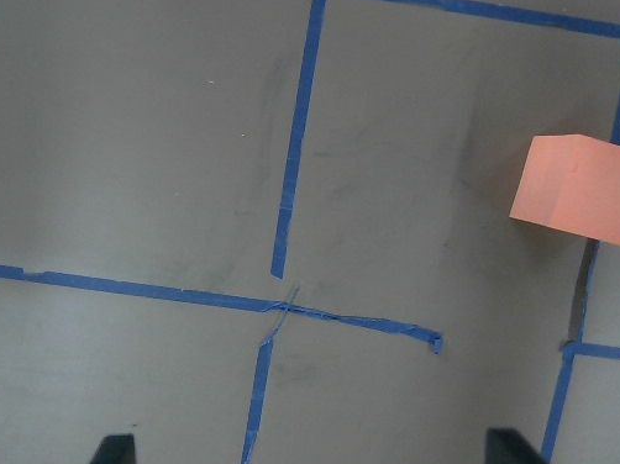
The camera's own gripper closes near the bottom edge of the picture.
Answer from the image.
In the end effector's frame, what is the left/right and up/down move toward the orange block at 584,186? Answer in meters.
Right: 0.20 meters; up: 0.07 meters

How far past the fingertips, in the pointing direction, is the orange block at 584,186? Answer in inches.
9 inches

